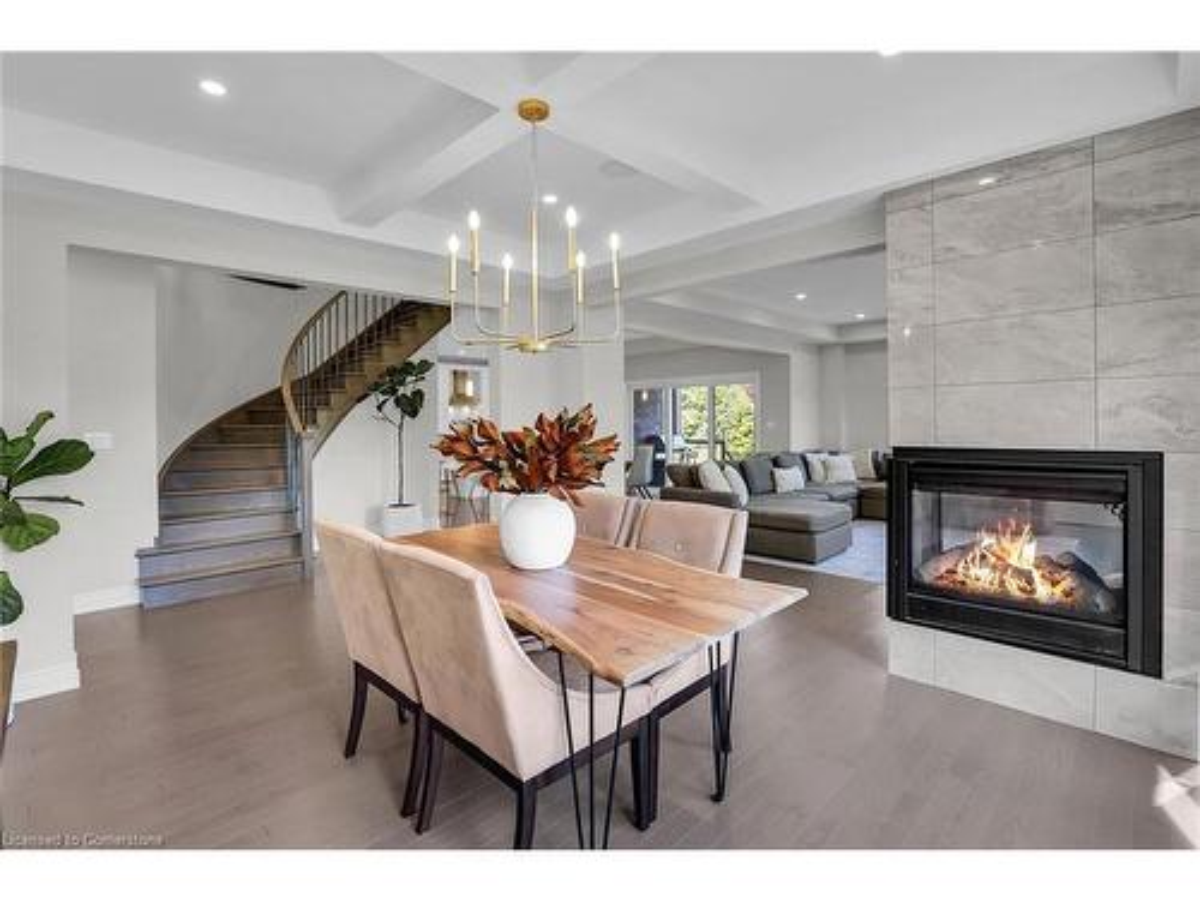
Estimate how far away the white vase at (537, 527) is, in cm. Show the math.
Edges: (499, 532), (577, 532)
Real size ≈ 27.5 cm
Size in pixels = 577 - 499 = 78 px
Focal length ≈ 590 px
Distance from the camera = focal length × real size / size in pixels = 590 × 27.5 / 78 = 208.0 cm
